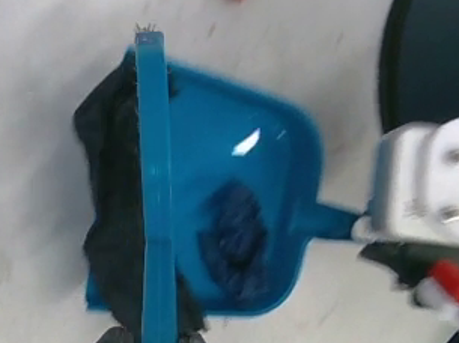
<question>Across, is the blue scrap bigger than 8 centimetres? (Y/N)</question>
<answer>N</answer>
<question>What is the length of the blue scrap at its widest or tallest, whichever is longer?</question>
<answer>approx. 6.2 centimetres</answer>
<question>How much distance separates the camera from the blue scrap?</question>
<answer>approx. 35.0 centimetres</answer>
